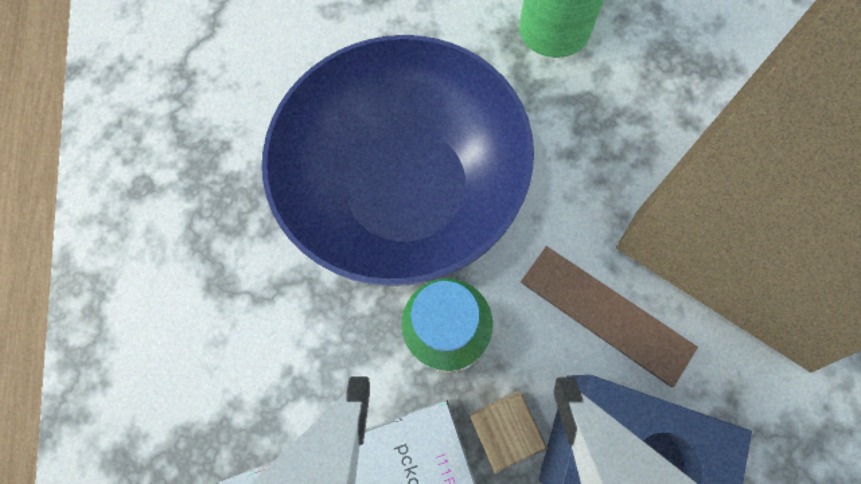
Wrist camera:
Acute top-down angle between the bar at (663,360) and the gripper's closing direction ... 37 deg
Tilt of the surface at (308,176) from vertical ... 44 deg
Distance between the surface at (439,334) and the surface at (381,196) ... 157 mm
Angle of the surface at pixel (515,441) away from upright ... 90 deg
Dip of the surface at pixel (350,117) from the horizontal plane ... 41 deg
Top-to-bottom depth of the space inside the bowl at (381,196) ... 52 mm
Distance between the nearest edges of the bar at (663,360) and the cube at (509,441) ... 60 mm
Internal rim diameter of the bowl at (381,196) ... 160 mm
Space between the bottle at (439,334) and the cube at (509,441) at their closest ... 25 mm
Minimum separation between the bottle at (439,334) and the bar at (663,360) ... 36 mm
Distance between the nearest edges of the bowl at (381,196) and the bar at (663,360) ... 38 mm
